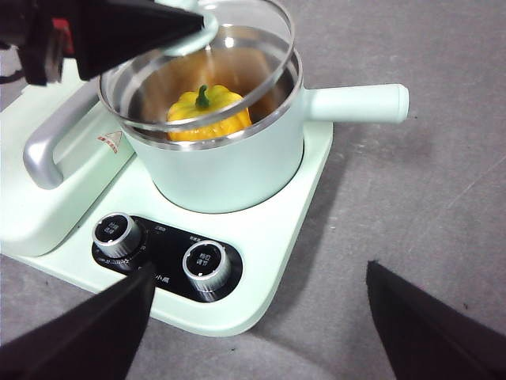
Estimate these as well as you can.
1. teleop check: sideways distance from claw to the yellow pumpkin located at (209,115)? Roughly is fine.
3 centimeters left or so.
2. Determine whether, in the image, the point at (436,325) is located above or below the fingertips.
In the image, the point at (436,325) is below the fingertips.
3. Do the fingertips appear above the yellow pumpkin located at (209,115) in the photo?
No.
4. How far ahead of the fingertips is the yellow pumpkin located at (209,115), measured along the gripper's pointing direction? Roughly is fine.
13 centimeters more.
